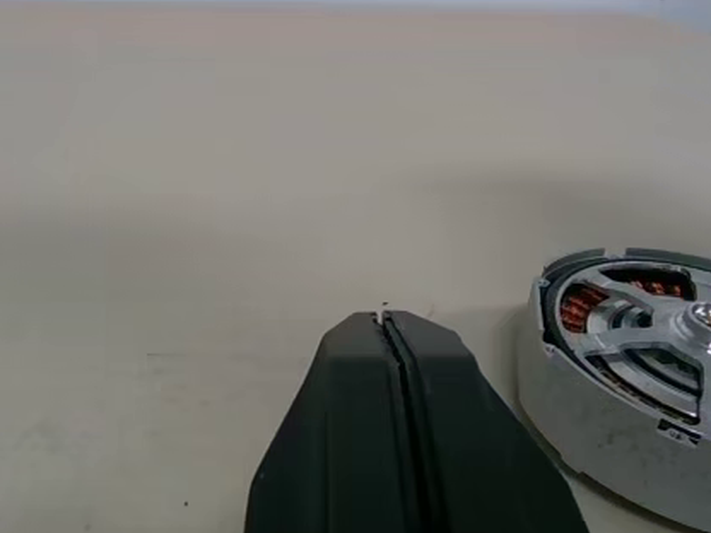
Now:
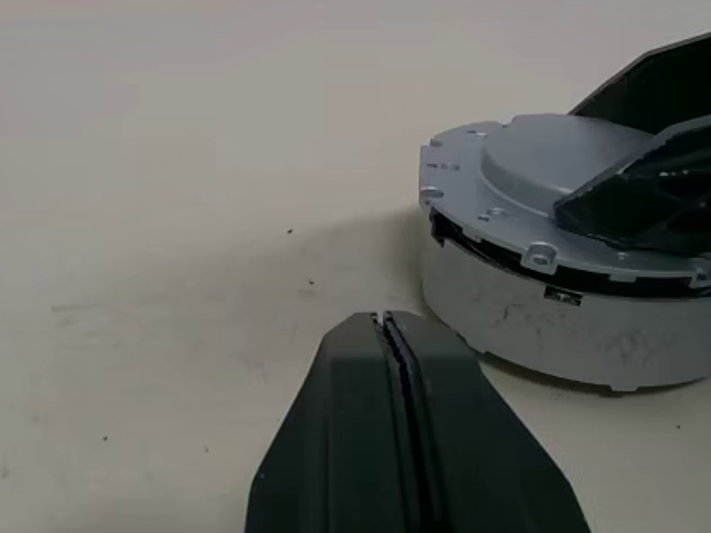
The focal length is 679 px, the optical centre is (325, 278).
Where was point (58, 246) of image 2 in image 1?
[156, 286]
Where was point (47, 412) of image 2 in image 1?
[129, 463]
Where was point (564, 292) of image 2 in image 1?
[679, 429]
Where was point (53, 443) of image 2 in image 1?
[133, 498]
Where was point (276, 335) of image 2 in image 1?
hidden
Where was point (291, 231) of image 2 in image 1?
[386, 301]
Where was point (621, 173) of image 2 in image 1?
moved
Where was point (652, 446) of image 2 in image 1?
out of view
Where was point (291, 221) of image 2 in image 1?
[386, 290]
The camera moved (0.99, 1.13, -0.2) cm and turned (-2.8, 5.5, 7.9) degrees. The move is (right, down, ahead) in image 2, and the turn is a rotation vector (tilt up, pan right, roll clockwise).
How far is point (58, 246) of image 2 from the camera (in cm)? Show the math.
In image 1: (156, 286)
Lens distortion: small
With the camera's turn undone = (156, 286) rotated by (2.8, -5.5, -7.9) degrees = (86, 281)
Shift in y = 281 - 246 = 35 px
Pixels from centre = 281 - 278 = 3 px
Depth = (focal length * move down - pixels from centre * move ahead) / shift = (679 * 1.13 - 3 * (-0.2)) / 35 = (767.27 - (-0.6)) / 35 = 767.87 / 35 = 21.9 cm
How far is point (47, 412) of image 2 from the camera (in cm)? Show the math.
In image 1: (129, 463)
Lens distortion: small
With the camera's turn undone = (129, 463) rotated by (2.8, -5.5, -7.9) degrees = (85, 463)
Shift in y = 463 - 412 = 51 px
Pixels from centre = 463 - 278 = 185 px
Depth = (focal length * move down - pixels from centre * move ahead) / shift = (679 * 1.13 - 185 * (-0.2)) / 51 = (767.27 - (-37)) / 51 = 804.27 / 51 = 15.8 cm
